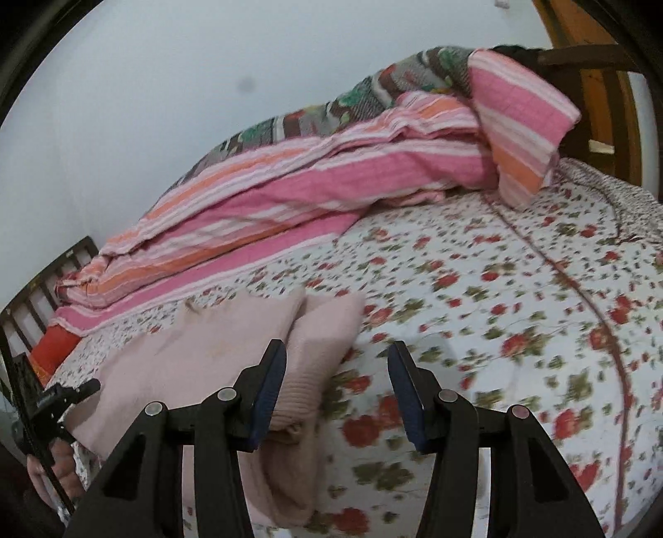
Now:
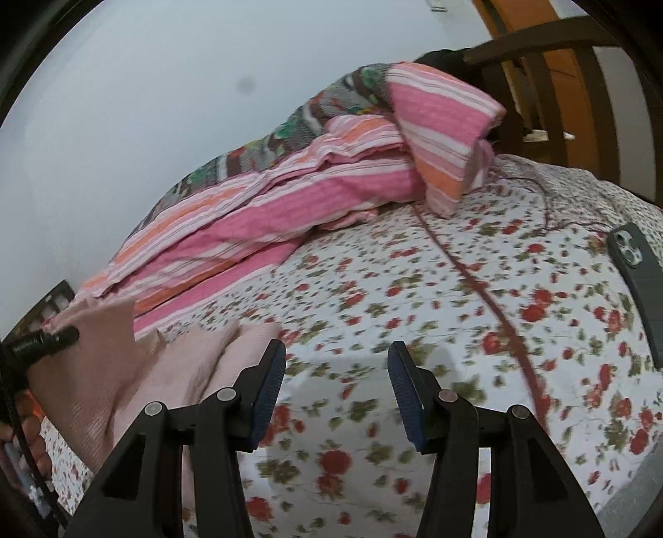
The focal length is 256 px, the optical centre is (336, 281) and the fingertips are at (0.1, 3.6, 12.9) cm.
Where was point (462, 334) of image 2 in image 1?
[572, 327]
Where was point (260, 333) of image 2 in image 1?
[345, 306]
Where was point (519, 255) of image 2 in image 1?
[599, 259]
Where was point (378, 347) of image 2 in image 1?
[489, 334]
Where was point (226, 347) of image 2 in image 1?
[296, 319]
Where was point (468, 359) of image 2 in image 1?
[579, 352]
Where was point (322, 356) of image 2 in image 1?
[429, 338]
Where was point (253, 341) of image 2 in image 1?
[338, 315]
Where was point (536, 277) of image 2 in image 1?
[617, 283]
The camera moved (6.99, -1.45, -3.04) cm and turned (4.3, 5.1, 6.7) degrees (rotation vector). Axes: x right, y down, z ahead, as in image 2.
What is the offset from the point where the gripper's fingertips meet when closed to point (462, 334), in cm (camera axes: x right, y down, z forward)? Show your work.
Match in image 1: (572, 327)
Lens distortion: too large to triangulate
Depth by eye ≈ 16.7 cm
Right of the camera ≈ 9.2 cm
Down from the camera ≈ 3.8 cm
Offset = (right, down, depth) − fingertips = (9.2, 3.8, 16.7) − (0.1, 3.6, 12.9) = (9.1, 0.2, 3.8) cm
If I closed now, would that point be between the fingertips? no
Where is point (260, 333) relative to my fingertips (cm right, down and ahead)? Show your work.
Match in image 1: (345, 306)
Lens distortion: small
Without the rotation = (345, 306) rotated by (-4.3, -5.1, -6.7) degrees = (326, 326)
Shift in x = 326 − 260 = 66 px
Pixels from centre = 326 − 336 = -10 px
Depth = (focal length × move right − pixels from centre × move ahead) / shift = (256 × 6.99 − (-10) × (-3.04)) / 66 = (1789.44 − 30.4) / 66 = 1759.04 / 66 = 26.7 cm
Right of the camera ≈ -8.3 cm
Down from the camera ≈ 5.6 cm
Offset = (right, down, depth) − fingertips = (-8.3, 5.6, 26.7) − (0.1, 3.6, 12.9) = (-8.4, 2.0, 13.8) cm
If I closed now, would that point be between the fingertips? no
